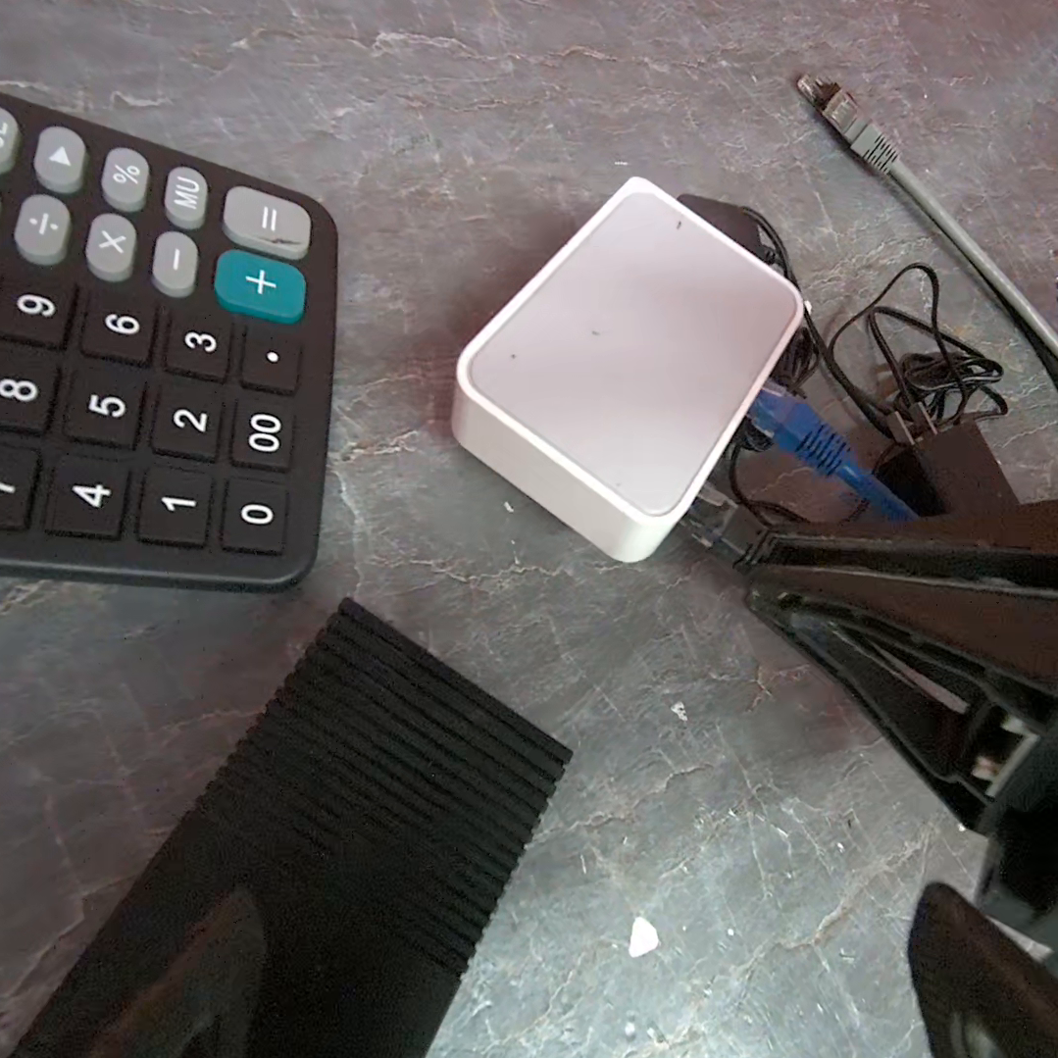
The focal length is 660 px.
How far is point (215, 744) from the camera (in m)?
0.161
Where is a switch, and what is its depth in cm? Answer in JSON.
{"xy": [629, 362], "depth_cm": 18.5}
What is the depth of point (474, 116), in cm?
25.9
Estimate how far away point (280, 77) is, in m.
0.232
